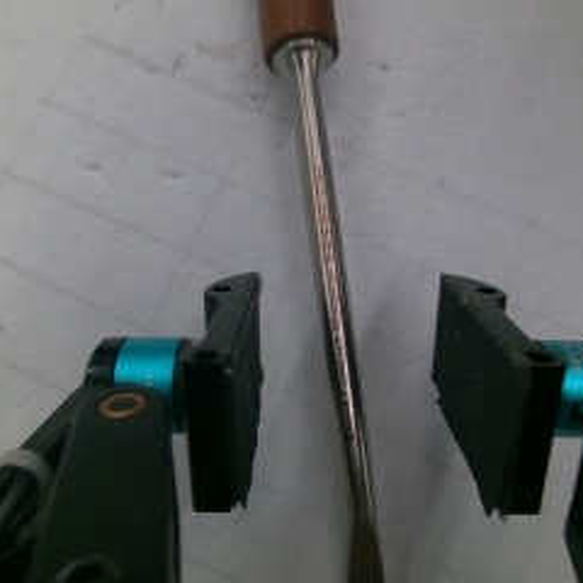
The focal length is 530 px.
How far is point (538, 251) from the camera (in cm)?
12.5
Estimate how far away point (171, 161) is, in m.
0.13
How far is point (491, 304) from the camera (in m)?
0.09
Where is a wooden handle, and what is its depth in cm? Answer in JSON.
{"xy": [285, 27], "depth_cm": 11.3}
